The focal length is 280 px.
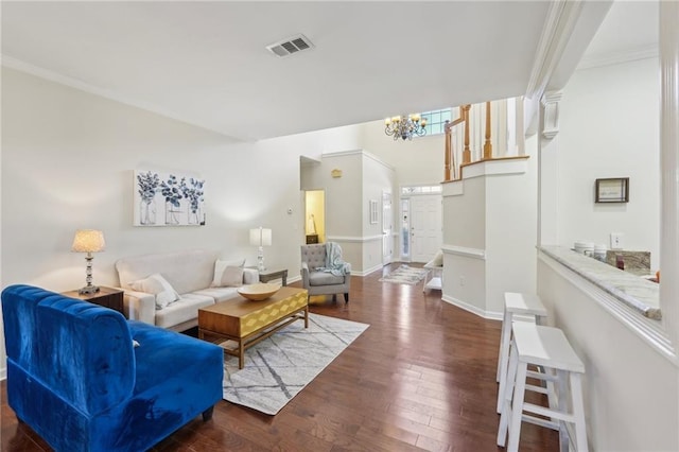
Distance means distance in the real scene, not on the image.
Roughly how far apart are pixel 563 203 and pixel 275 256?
4.58 metres

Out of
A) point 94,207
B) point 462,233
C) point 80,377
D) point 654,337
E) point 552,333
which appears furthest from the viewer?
point 462,233

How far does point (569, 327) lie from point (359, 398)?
1.56 m

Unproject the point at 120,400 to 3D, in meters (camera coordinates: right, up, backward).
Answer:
(-1.14, -0.91, -1.48)

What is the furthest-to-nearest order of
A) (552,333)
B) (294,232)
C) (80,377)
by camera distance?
(294,232) > (552,333) > (80,377)

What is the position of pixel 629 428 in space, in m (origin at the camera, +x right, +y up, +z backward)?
(1.11, -0.78, -1.09)

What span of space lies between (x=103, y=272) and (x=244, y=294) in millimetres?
1561

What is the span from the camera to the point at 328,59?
2479 mm

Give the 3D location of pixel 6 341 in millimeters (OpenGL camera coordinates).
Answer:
(-2205, -763, -1883)

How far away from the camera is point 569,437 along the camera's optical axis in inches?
64.7

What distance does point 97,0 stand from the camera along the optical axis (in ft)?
5.87

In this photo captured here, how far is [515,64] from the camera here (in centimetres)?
252

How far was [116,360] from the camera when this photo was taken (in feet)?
4.76

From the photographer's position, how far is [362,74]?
2.74m

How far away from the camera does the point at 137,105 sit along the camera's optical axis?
11.0 ft

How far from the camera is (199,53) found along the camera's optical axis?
2385 millimetres

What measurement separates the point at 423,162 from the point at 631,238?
6.16 m

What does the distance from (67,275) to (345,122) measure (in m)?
3.62

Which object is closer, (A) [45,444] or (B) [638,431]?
(B) [638,431]

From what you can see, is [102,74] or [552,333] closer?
[552,333]

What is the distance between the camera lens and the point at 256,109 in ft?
11.9

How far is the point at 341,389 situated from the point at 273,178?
165 inches

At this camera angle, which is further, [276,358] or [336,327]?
[336,327]
